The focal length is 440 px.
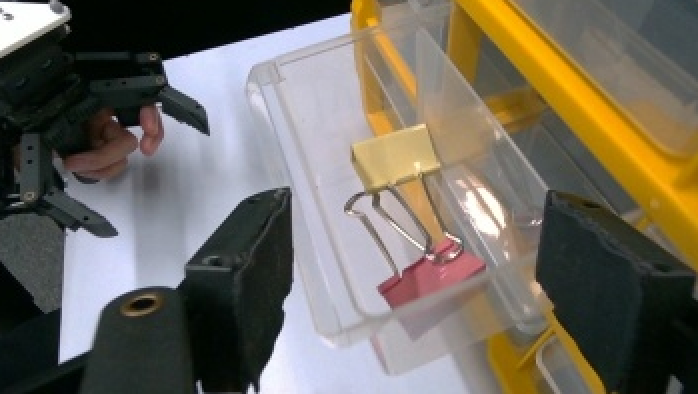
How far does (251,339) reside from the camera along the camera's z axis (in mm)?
75

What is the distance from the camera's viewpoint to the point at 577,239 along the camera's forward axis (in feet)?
0.268

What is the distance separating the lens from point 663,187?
0.108 metres

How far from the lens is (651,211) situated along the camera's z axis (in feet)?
0.373

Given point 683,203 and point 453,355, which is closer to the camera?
point 683,203

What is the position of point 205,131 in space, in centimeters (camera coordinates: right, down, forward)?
(-10.4, -4.8, 32.1)

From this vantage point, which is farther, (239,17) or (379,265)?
(239,17)

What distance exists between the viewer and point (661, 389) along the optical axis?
6.9 cm

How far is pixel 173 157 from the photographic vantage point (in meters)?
0.426

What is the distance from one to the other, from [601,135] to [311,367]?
0.806 ft

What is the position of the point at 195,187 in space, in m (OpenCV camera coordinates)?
(-0.139, -0.009, 0.403)

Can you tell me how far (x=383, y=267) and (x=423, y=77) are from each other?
173 mm

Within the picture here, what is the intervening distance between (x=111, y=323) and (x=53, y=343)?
43.9 cm

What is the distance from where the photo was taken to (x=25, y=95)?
27.8 cm

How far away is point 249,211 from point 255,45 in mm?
461

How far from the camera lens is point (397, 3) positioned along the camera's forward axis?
27.2 centimetres

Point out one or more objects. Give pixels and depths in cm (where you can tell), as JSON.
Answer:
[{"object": "yellow clip", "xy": [397, 157], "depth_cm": 22.2}, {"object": "clear drawer", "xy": [351, 147]}, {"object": "pink clip", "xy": [431, 277], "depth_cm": 18.8}]

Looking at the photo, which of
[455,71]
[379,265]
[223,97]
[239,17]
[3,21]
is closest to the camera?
[455,71]
